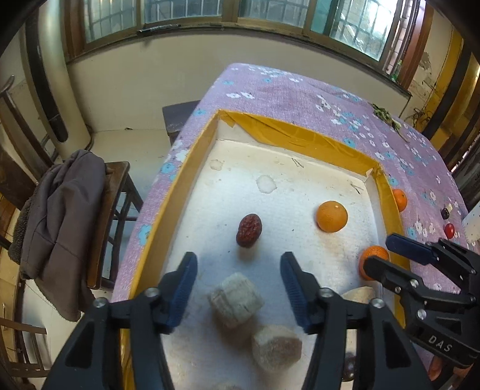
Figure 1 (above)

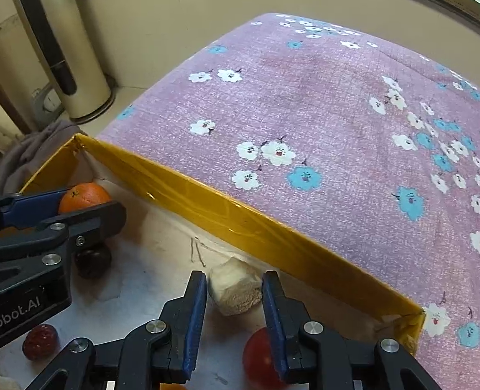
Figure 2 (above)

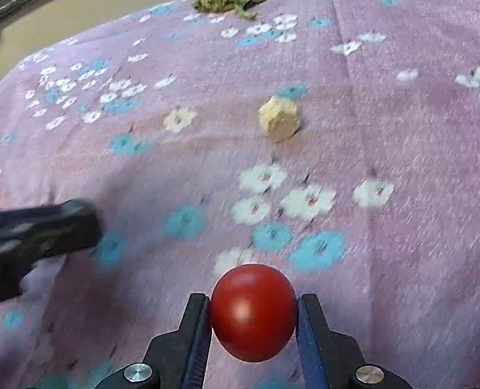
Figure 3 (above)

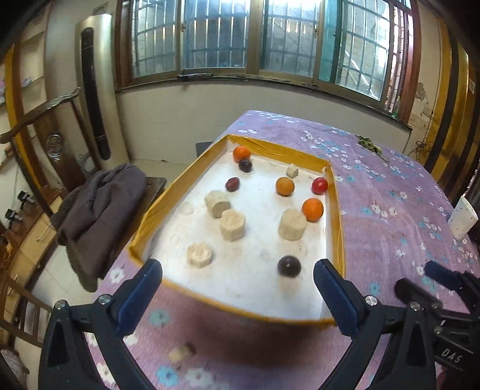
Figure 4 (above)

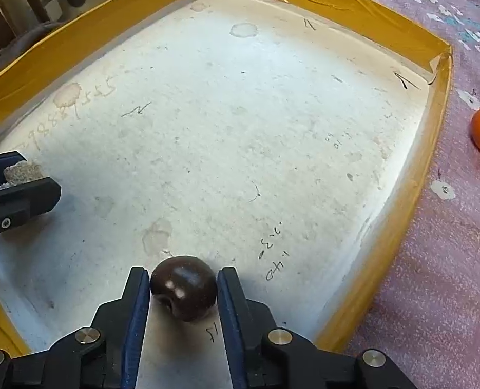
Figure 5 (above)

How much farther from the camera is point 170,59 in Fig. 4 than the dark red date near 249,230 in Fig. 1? 43.6 inches
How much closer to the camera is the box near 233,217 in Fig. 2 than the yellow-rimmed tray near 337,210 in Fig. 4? 4.6 inches
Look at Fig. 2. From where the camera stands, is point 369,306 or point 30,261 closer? point 30,261
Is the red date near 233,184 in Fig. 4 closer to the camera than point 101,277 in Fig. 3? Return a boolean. false
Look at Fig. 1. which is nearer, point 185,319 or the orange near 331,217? point 185,319
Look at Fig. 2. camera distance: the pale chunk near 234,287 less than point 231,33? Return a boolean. true
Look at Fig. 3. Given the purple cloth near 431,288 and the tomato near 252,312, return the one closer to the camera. the tomato
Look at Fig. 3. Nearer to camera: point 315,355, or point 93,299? point 315,355
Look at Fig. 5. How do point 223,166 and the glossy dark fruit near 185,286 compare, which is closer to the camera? the glossy dark fruit near 185,286
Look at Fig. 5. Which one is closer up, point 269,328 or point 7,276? point 269,328
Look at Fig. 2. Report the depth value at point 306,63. 10.3 inches
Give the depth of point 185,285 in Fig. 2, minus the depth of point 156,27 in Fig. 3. -14.2 inches
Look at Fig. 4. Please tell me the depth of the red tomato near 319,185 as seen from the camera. 11.9 inches
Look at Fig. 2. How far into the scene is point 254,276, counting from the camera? 4.5 inches
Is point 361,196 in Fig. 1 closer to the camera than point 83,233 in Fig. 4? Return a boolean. true
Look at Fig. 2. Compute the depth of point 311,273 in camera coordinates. 4.6 inches
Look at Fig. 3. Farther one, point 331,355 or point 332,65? point 332,65
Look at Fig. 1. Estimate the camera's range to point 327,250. 6.4 inches
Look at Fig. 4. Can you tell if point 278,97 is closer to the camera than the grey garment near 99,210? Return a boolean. false
